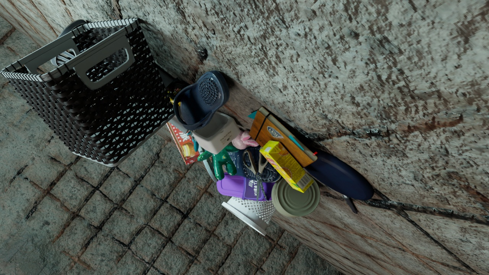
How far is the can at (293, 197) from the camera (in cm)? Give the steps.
Opposite edges: (271, 197), (320, 197)
Real size ≈ 14.0 cm
Size in pixels = 320 − 271 = 49 px
Focal length ≈ 350 px
Depth = focal length × real size / size in pixels = 350 × 14.0 / 49 = 100.0 cm
